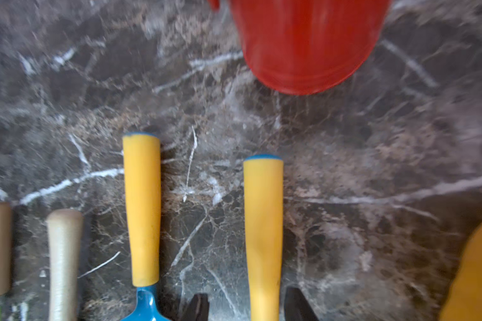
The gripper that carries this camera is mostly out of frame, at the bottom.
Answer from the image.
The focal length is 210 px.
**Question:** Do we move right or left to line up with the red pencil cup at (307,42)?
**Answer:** Right.

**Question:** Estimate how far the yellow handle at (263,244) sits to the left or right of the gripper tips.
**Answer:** Right: 0.008m.

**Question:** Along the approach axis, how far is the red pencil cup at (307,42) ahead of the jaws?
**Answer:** 0.057m.

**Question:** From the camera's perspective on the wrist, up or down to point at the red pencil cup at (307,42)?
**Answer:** Up.

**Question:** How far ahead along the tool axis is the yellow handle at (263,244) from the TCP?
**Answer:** 0.037m.

